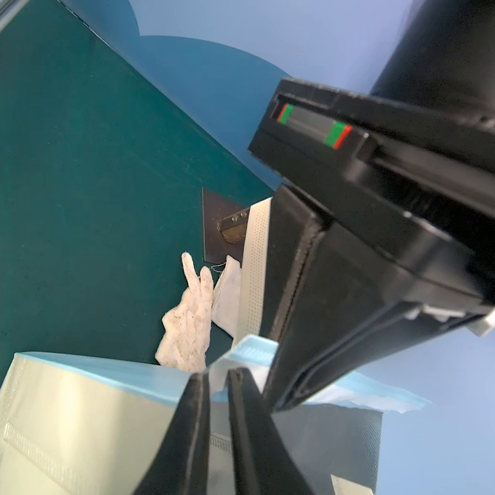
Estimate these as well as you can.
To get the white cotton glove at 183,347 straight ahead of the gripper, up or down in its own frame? down
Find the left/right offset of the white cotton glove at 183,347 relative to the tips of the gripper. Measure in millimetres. left by 49
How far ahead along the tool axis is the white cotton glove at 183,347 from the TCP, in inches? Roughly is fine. 9
